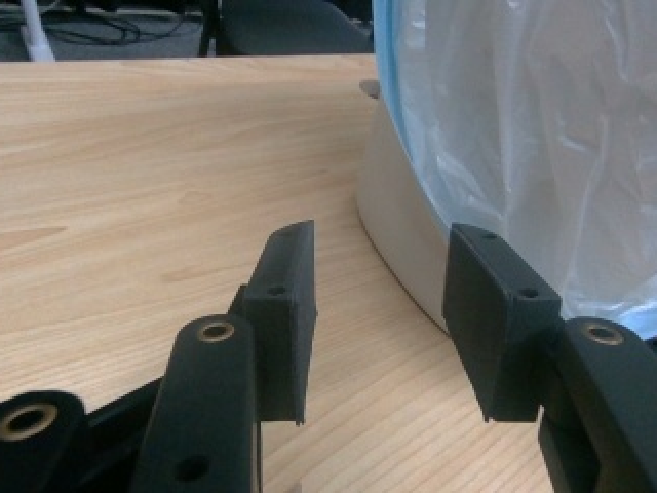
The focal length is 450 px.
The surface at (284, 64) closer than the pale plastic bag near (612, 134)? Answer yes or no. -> No.
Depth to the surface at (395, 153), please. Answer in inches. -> 9.4 inches.
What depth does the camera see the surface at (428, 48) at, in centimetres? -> 18.1 centimetres.
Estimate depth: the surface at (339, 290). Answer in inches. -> 10.0 inches.
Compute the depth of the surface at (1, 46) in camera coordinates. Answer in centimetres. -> 146.1 centimetres.
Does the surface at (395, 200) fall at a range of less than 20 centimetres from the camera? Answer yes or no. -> No.
